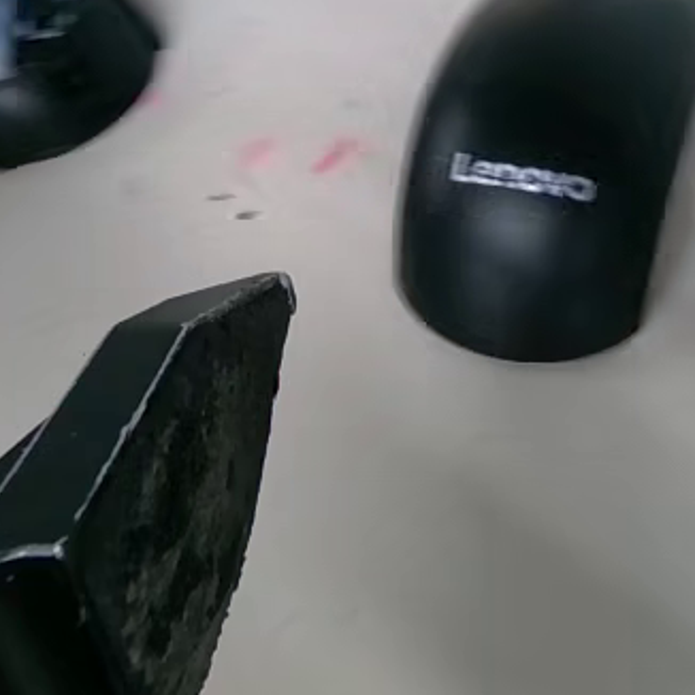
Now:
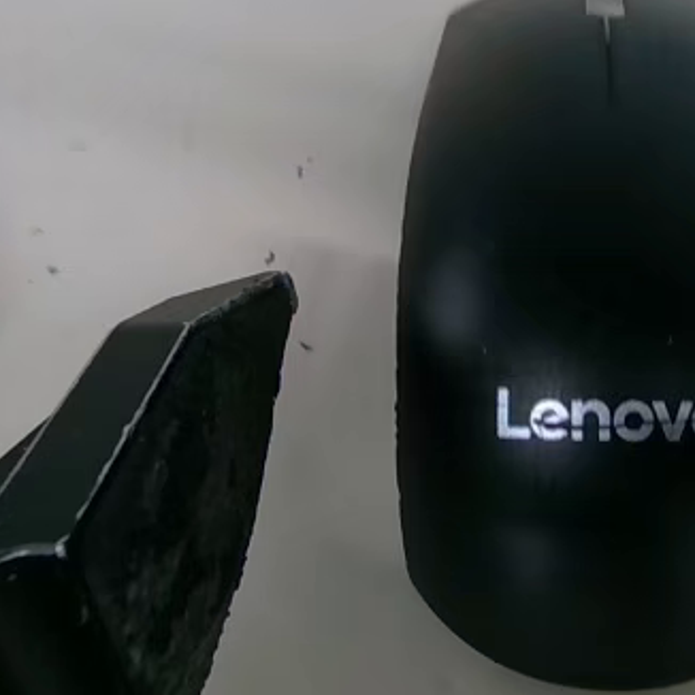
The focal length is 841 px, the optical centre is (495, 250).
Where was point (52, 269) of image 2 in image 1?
[220, 93]
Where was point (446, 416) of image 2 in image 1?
[426, 170]
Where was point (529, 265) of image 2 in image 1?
[494, 89]
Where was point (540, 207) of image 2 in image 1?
[511, 60]
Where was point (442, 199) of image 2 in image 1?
[459, 56]
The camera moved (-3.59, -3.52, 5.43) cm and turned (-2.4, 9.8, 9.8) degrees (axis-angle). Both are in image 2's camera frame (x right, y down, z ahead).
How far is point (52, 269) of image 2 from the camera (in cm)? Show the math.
In image 1: (220, 93)
Lens distortion: small
Corrected for the turn = (220, 93) rotated by (2.4, -9.8, -9.8) degrees = (18, 109)
Shift in y = 109 − 269 = -160 px
Pixels from centre = 109 − 250 = -141 px
Depth = (focal length × move down − pixels from centre × move ahead) / shift = (841 × (-3.52) − (-141) × 5.43) / (-160) = (-2960.32 − (-765.63)) / (-160) = -2194.69 / (-160) = 13.7 cm
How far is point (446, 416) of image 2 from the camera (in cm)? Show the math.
In image 1: (426, 170)
Lens distortion: small
Corrected for the turn = (426, 170) rotated by (2.4, -9.8, -9.8) degrees = (261, 157)
Shift in y = 157 − 416 = -259 px
Pixels from centre = 157 − 250 = -93 px
Depth = (focal length × move down − pixels from centre × move ahead) / shift = (841 × (-3.52) − (-93) × 5.43) / (-259) = (-2960.32 − (-504.99)) / (-259) = -2455.33 / (-259) = 9.5 cm
